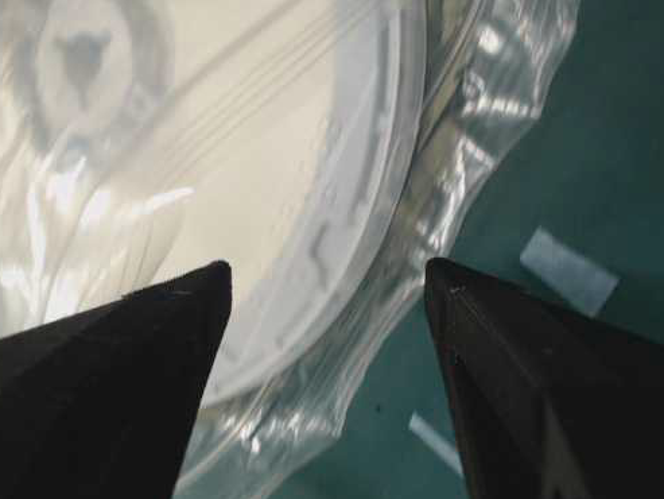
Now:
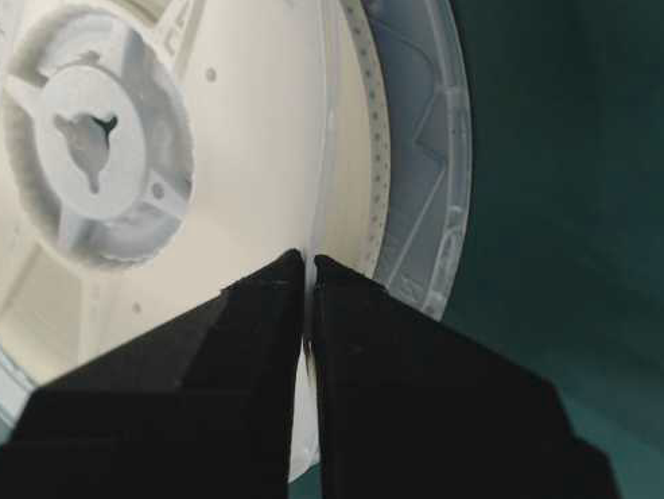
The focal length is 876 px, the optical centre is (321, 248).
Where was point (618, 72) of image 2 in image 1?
out of view
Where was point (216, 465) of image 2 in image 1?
on the gripper
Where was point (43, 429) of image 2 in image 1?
on the gripper
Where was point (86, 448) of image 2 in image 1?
on the gripper
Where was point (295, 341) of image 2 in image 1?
on the gripper
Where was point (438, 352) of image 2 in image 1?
on the gripper
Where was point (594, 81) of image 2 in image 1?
out of view
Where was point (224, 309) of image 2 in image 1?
on the gripper
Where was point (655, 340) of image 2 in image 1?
out of view
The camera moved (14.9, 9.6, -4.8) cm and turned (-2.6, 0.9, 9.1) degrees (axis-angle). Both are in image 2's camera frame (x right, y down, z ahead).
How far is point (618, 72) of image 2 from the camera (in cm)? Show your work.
Same point in image 1: out of view, so can't triangulate
Depth ≈ 14.5 cm
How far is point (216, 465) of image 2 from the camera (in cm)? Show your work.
Same point in image 1: it moves with the camera, so can't triangulate
Depth ≈ 8.1 cm
